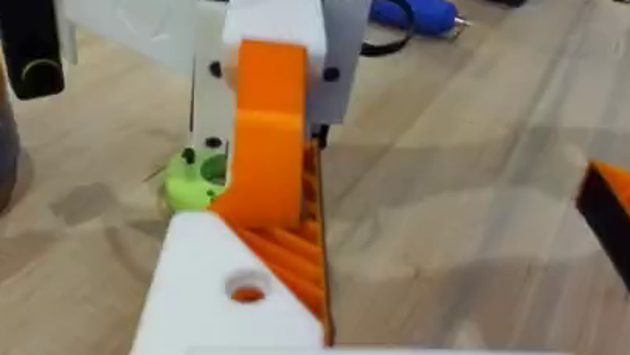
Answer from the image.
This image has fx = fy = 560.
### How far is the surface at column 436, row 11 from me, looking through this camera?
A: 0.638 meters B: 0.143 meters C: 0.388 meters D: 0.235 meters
A

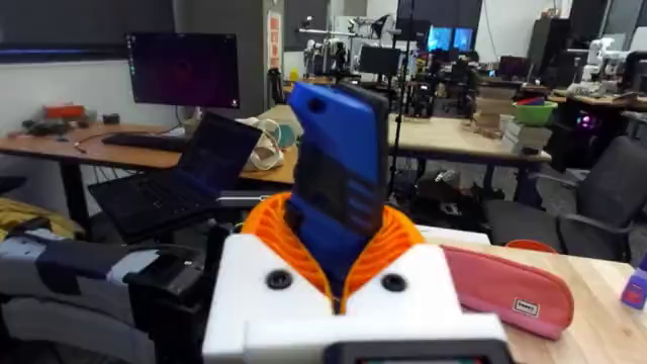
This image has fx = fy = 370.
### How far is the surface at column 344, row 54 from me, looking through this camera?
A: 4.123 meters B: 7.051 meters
A

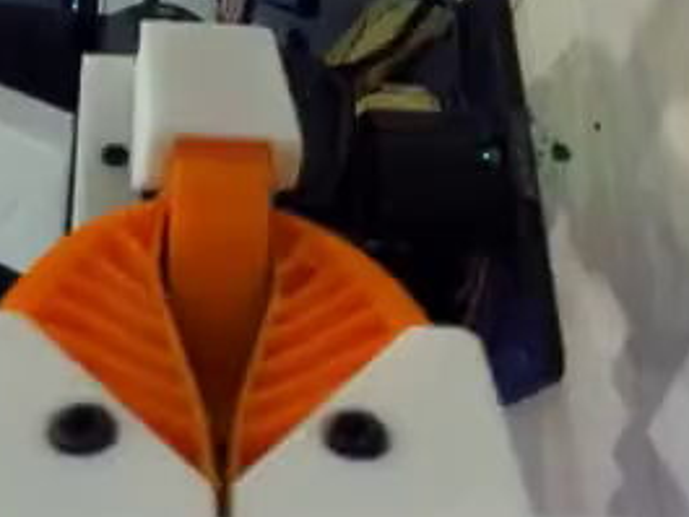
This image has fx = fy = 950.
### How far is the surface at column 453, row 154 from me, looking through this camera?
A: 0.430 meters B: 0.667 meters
A

